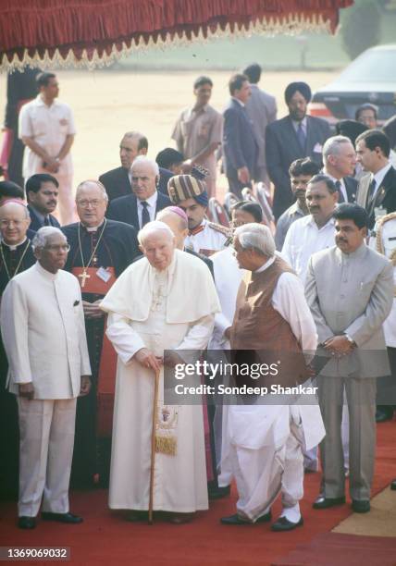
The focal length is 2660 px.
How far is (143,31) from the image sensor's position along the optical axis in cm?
1853

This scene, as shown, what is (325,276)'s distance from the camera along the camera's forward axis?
16.0m

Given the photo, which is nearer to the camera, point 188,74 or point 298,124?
point 298,124

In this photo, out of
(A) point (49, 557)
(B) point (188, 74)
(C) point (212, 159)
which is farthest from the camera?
(B) point (188, 74)

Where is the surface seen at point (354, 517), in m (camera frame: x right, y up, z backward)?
(0.92, -1.37, -15.60)

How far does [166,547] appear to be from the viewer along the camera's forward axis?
576 inches

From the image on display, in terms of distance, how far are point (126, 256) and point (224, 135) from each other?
44.4 ft

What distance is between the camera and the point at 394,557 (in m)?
14.0

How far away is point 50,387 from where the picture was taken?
607 inches

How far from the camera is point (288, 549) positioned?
47.2ft

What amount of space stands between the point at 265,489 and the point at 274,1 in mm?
5309

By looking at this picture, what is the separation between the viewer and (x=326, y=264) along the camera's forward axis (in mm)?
16062

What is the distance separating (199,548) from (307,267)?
252 centimetres

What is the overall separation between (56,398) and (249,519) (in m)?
1.32

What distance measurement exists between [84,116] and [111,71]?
6179 mm

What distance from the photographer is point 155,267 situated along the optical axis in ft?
51.8

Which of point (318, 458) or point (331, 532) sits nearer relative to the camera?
point (331, 532)

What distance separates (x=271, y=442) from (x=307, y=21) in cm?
583

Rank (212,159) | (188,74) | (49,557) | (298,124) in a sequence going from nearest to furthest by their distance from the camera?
(49,557), (298,124), (212,159), (188,74)

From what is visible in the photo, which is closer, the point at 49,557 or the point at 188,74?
the point at 49,557

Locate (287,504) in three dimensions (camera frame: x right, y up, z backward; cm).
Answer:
(51, -126, -1516)

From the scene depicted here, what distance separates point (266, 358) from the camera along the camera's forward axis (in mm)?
15023

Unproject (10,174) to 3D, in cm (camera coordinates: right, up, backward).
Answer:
(-247, 144, -3516)
